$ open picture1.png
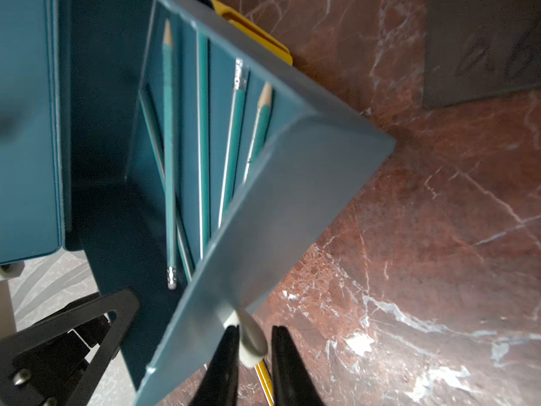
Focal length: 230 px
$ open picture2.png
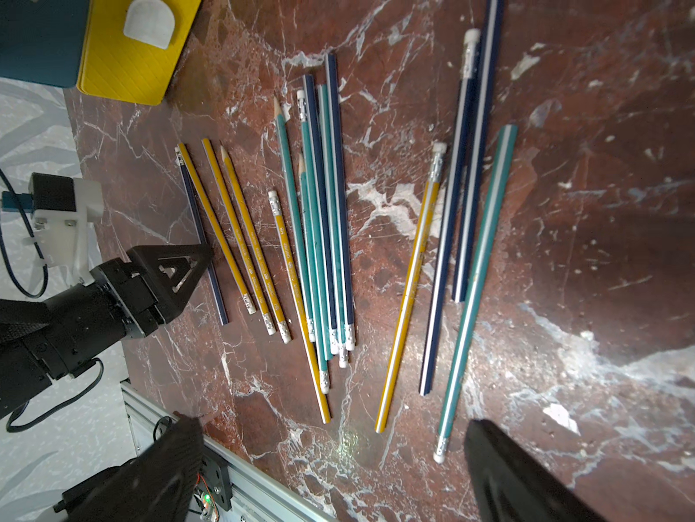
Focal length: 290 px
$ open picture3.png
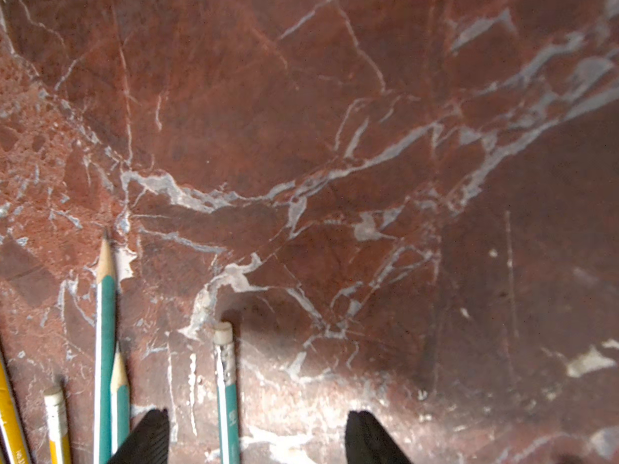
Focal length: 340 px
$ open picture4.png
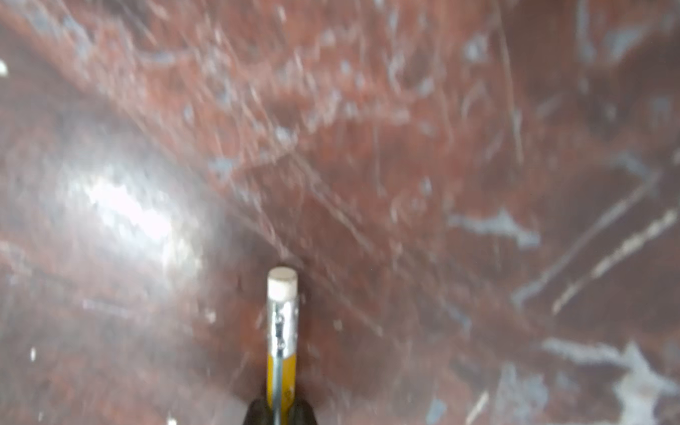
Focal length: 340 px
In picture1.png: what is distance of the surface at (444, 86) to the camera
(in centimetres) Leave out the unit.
12.9
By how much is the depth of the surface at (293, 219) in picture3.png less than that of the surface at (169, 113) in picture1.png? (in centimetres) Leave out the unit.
4.3
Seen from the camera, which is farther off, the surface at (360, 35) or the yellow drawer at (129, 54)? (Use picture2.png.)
yellow drawer at (129, 54)
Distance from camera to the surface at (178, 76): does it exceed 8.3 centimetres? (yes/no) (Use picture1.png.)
Yes.
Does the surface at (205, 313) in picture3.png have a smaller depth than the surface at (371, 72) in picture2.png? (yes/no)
Yes.
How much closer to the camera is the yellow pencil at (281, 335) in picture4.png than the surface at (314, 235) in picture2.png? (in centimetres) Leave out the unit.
13.4
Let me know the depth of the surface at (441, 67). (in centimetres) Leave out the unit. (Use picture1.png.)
13.0
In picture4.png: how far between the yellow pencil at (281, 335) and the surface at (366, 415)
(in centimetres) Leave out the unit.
3.7
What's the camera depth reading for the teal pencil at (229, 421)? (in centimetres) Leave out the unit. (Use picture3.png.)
12.2
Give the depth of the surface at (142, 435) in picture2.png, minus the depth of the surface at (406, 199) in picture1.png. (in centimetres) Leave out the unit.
44.2
